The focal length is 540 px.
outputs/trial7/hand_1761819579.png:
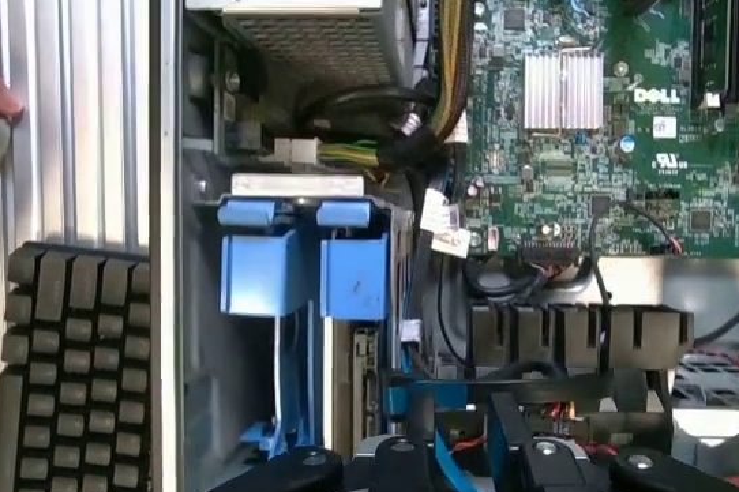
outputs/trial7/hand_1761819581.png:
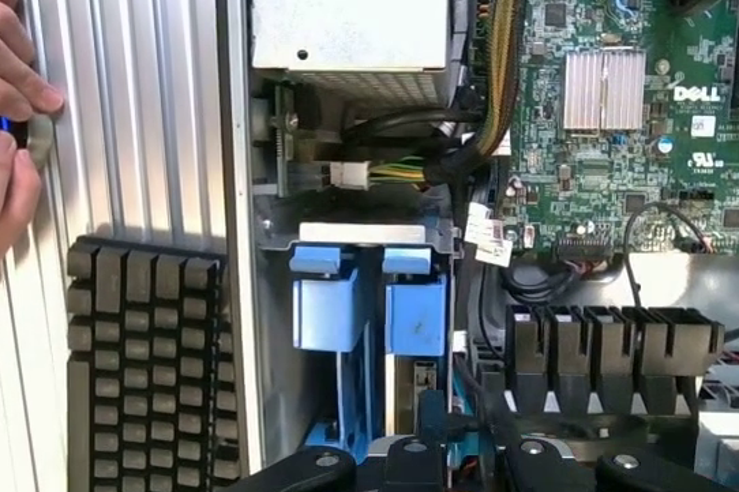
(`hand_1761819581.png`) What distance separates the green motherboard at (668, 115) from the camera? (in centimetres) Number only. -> 30.9
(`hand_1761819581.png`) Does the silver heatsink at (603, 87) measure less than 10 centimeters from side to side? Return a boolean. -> true
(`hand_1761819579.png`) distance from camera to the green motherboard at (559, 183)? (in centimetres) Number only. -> 31.2
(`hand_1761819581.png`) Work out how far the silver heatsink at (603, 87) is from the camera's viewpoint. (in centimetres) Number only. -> 29.9
